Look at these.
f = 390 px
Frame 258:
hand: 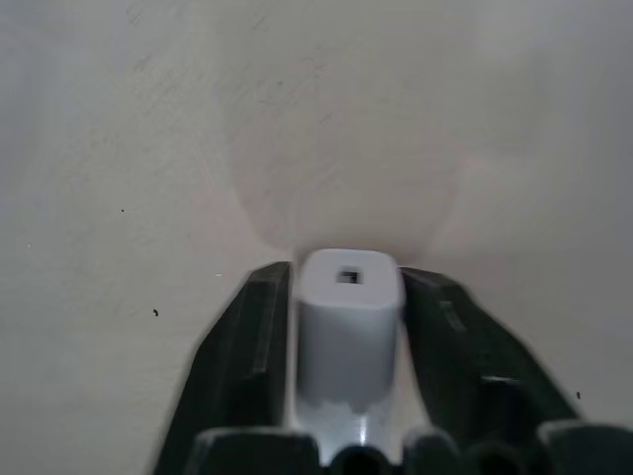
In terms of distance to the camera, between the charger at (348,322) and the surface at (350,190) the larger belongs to the surface at (350,190).
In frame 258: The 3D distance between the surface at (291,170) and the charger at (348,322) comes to 4.6 centimeters.
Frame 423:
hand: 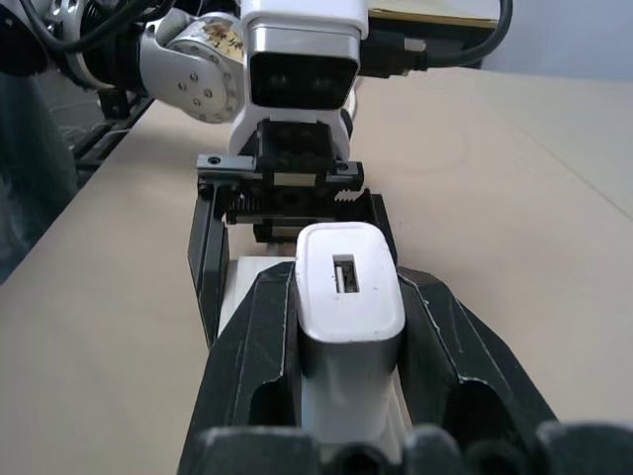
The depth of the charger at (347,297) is 8.2 centimeters.
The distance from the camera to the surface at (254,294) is 7.6 centimeters.
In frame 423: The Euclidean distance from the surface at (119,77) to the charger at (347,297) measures 24.9 centimeters.
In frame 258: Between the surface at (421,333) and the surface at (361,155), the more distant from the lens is the surface at (361,155).
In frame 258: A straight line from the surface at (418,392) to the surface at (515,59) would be 8.0 centimeters long.
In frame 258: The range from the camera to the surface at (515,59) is 9.3 centimeters.
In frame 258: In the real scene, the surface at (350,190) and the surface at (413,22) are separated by 4.3 centimeters, point to point.
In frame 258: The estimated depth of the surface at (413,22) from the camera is 9.2 centimeters.
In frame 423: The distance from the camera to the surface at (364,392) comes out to 8.5 centimeters.
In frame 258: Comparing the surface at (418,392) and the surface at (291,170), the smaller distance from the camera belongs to the surface at (418,392).
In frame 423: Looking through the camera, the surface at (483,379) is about 6.0 centimeters away.
